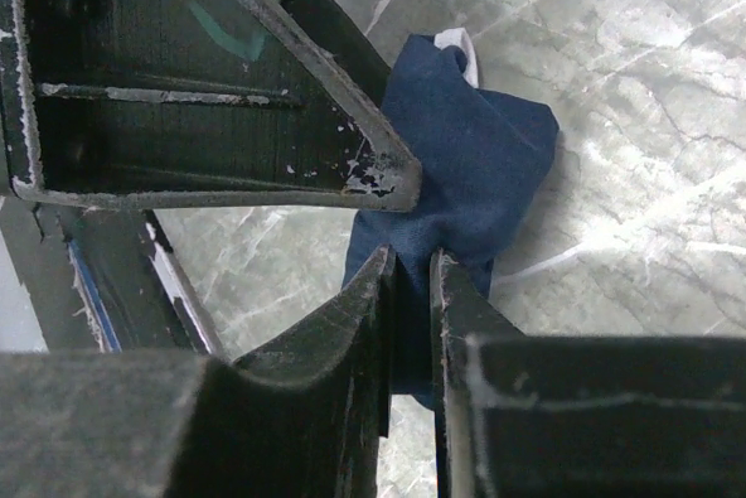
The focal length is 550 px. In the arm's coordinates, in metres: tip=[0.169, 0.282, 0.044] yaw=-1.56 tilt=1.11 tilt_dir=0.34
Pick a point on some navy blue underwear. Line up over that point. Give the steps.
Navy blue underwear: pixel (470, 153)
Spot straight below the gripper: (480, 262)
Error right in the image ≈ 0.014 m
Error up in the image ≈ 0.029 m
Image right, in the arm's axes = (cos(yaw), sin(yaw)) = (cos(-1.56), sin(-1.56)) = (0.011, -1.000)
Image up, in the arm's axes = (-sin(yaw), cos(yaw)) = (1.000, 0.011)
Move = error right × image right + error up × image up = 0.014 × (0.011, -1.000) + 0.029 × (1.000, 0.011) = (0.029, -0.014) m
Target = tip + move = (0.169, 0.282) + (0.029, -0.014) = (0.198, 0.268) m
Distance to move = √(0.029² + (-0.014)²) = 0.032 m
Already lined up (within 0.02 m)? 0.032 ≥ 0.02, so no
